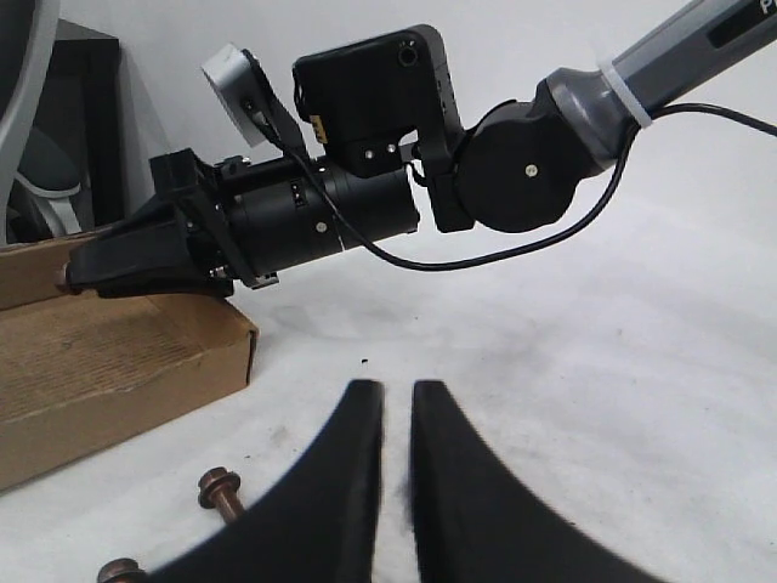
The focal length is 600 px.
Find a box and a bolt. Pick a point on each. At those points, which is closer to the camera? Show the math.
Box: pixel (98, 371), depth ≈ 35.3 cm
Bolt: pixel (220, 485), depth ≈ 27.9 cm
Depths: 27.9 < 35.3
Answer: bolt
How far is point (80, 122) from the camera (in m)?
1.343
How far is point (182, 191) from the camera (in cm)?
26.7
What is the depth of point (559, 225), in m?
0.633
